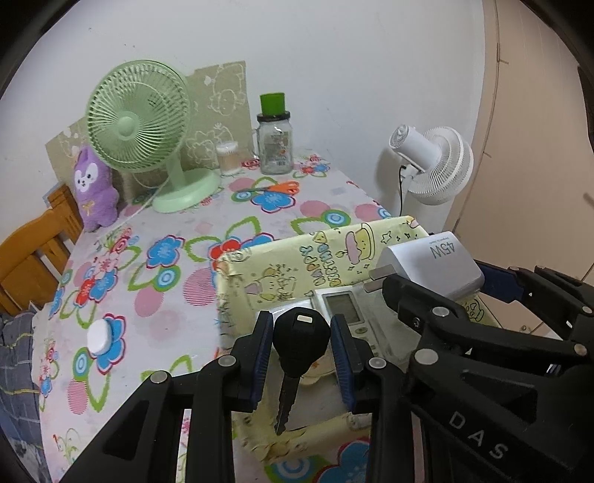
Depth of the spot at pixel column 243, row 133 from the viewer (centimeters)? 52.0 cm
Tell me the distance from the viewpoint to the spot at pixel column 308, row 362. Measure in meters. 0.113 m
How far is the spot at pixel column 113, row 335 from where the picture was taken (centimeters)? 22.5 cm
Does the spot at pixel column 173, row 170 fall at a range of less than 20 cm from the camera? No
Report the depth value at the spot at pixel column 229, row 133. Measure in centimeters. 50.7 cm
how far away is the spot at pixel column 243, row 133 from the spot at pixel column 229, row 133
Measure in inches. 1.4 in
